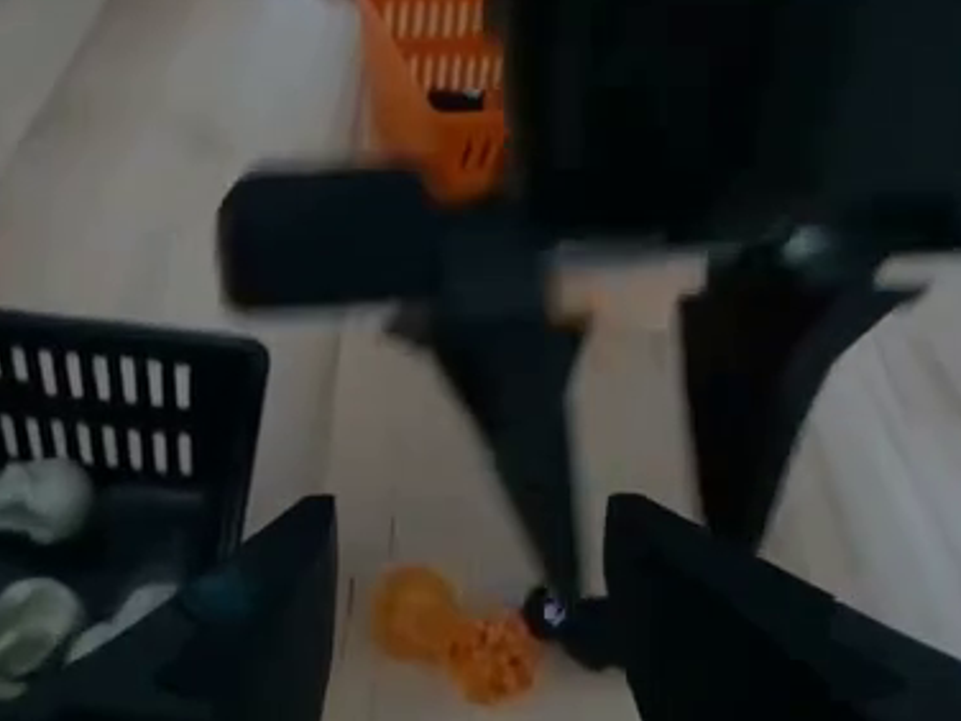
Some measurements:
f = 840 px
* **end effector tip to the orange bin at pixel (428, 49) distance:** 33.0 centimetres
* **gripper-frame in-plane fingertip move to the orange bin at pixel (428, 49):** 0.7 centimetres to the right, 6.7 centimetres up
